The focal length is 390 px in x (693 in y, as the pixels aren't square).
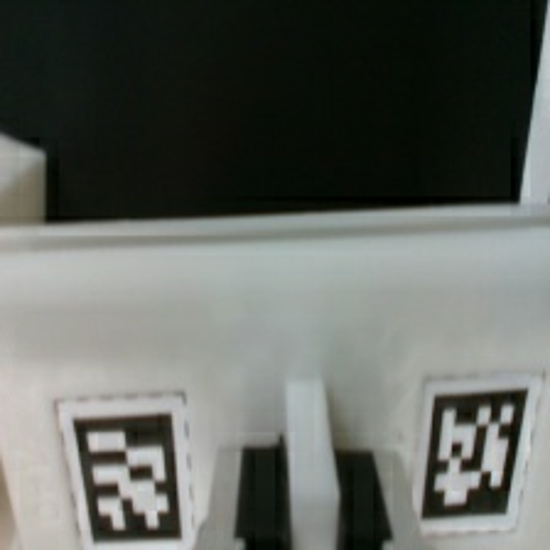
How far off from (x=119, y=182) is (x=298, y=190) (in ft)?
0.197

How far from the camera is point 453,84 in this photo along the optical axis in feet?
0.426

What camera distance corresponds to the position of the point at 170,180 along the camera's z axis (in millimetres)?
131

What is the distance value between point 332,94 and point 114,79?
0.231 feet

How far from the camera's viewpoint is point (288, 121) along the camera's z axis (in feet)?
0.422

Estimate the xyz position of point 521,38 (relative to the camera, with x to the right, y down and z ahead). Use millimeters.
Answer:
(80, -43, 128)

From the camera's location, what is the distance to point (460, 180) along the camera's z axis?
137 mm

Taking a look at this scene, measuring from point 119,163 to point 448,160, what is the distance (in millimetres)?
112

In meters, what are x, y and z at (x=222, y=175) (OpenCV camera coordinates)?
(-0.019, -0.018, 0.131)

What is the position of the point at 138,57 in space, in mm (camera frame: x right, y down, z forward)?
(-44, -38, 123)

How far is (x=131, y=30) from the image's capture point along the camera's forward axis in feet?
0.398

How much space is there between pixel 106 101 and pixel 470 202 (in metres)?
0.125

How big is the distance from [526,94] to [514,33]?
1.3cm

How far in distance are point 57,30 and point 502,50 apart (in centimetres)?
14.2

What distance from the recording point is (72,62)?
0.122 metres

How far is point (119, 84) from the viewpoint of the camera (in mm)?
124

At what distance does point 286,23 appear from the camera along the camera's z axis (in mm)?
123

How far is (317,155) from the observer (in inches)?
5.16
